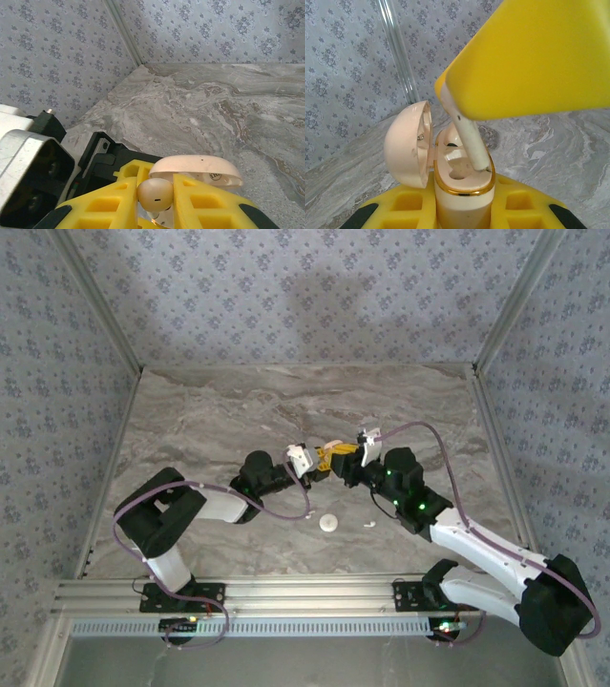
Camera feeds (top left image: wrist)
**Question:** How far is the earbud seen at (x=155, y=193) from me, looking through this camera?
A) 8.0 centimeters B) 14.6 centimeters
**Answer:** A) 8.0 centimeters

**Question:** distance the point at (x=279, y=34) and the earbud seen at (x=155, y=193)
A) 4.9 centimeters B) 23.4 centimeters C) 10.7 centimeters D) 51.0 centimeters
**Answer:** D) 51.0 centimeters

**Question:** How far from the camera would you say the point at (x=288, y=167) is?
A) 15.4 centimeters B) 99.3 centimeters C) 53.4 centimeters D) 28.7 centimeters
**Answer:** D) 28.7 centimeters

